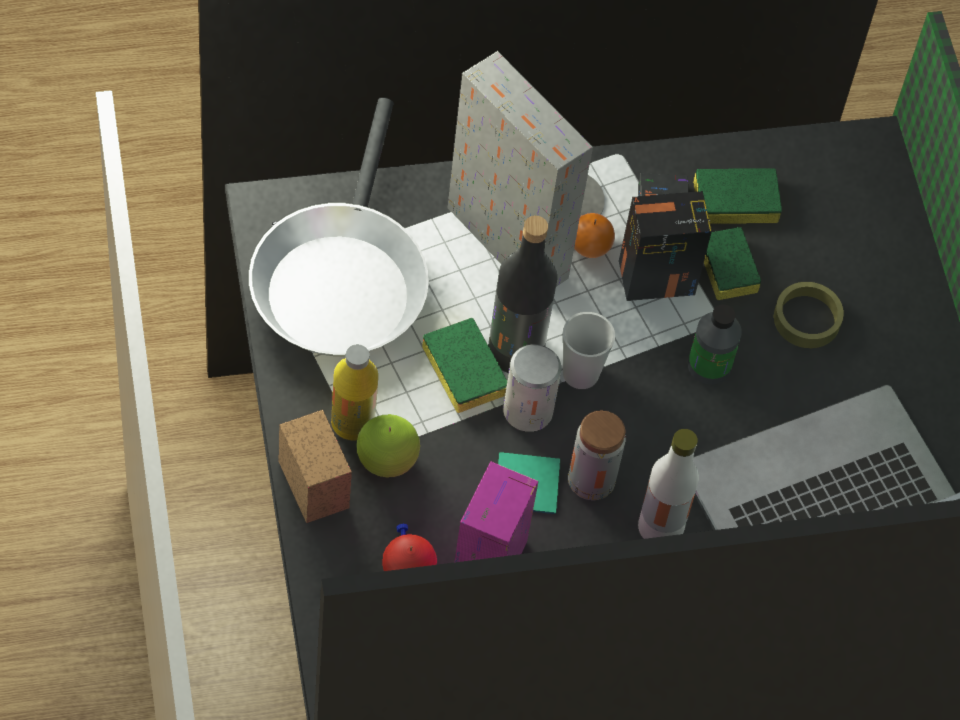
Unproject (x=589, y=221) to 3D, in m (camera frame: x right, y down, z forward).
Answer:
(0.149, -0.188, 3.745)

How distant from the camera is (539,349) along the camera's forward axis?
3556 mm

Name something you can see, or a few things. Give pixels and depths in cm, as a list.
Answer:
- bottle (715, 345): 361.2 cm
- jar (597, 455): 348.4 cm

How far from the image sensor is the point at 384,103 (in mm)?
3799

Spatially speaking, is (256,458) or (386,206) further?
(256,458)

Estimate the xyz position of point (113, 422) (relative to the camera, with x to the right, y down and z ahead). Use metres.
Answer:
(-0.609, 0.104, 4.574)

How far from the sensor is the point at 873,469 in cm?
362.7

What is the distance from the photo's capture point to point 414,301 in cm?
369.7

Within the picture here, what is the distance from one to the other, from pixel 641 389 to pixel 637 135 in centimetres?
67.1

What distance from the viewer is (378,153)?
377.7 cm

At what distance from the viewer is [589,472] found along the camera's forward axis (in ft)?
11.550

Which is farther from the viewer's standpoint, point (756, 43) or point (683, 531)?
point (756, 43)

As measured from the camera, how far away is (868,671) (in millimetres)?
3300

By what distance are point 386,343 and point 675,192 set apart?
481mm

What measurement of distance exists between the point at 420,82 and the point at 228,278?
553 millimetres

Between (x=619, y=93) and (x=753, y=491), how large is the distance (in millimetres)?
791

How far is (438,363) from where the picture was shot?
3643 millimetres
